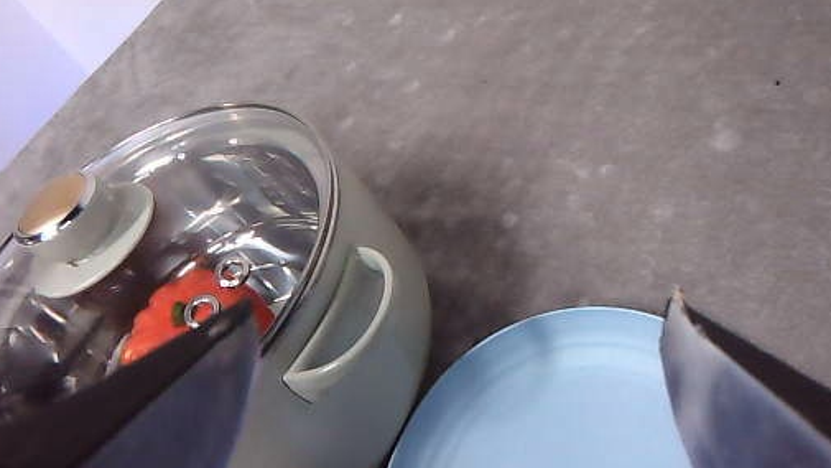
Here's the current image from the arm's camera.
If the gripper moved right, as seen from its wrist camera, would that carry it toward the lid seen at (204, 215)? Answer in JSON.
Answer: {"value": "no"}
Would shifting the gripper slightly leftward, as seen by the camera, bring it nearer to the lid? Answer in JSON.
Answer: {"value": "yes"}
